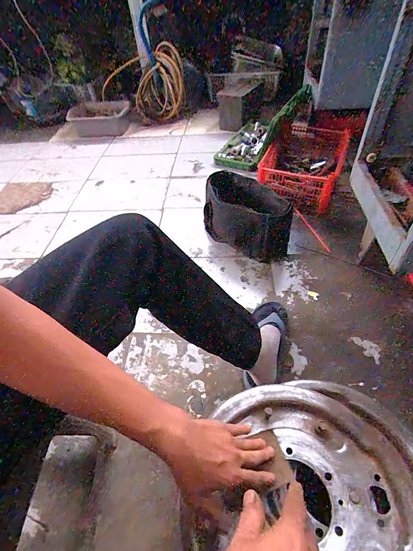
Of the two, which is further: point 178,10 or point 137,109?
point 137,109

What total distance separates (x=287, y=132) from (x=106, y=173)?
3.010 ft

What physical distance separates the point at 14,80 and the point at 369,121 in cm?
206.2

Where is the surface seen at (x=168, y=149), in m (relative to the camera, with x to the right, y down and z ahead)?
(-0.210, -0.688, 1.590)

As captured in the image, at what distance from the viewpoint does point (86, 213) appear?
1.220m

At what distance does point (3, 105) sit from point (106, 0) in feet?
2.892

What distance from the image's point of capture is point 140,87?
1861 mm

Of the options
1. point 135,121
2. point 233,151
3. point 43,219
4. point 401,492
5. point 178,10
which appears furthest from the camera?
point 135,121

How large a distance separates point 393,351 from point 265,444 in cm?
46.4

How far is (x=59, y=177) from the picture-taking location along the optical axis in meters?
1.505

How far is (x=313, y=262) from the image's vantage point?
36.74 inches

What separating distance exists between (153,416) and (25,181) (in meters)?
1.592

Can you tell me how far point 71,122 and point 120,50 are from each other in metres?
0.532

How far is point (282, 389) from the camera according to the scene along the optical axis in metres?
0.480

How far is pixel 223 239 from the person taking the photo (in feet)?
3.428

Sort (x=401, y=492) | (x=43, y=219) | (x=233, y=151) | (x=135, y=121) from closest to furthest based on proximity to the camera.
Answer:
(x=401, y=492)
(x=43, y=219)
(x=233, y=151)
(x=135, y=121)

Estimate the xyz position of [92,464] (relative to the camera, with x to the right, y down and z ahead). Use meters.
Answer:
(-0.240, 0.397, 0.610)

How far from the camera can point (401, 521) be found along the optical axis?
14.28 inches

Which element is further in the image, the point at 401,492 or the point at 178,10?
the point at 178,10

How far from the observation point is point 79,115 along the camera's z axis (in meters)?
1.805

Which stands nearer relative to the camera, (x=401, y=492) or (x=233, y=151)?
(x=401, y=492)

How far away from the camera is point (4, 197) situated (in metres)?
1.391

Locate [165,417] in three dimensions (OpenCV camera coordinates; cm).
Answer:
(-4.5, 15.5, 32.0)
